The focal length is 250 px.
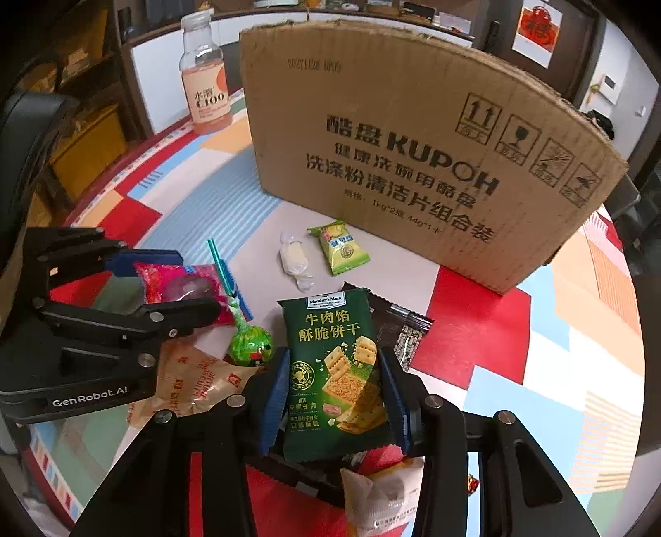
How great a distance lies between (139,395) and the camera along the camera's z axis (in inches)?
2.67

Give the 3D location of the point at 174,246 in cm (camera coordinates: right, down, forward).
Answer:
(-13.6, -3.3, 18.5)

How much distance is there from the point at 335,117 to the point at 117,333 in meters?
0.152

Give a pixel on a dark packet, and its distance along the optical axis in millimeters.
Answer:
(398,330), 144 millimeters

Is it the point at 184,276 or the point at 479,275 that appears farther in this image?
the point at 479,275

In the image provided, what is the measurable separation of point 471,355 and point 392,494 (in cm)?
10.7

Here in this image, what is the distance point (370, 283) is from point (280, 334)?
0.070 meters

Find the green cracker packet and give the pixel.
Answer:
[336, 363]

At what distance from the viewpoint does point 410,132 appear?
0.110 m

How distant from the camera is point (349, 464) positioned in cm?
10.9

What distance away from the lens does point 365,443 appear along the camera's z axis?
0.308 feet

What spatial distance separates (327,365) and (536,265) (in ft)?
0.484

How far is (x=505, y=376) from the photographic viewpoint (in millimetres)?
145

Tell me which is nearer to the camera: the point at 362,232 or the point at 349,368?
the point at 349,368

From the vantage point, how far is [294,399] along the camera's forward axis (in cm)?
10.4

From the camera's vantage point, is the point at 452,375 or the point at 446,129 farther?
the point at 452,375

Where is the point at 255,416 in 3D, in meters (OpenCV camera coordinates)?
(-0.025, 0.042, 0.071)

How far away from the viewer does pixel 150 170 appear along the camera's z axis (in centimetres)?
24.4

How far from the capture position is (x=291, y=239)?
19.1 centimetres
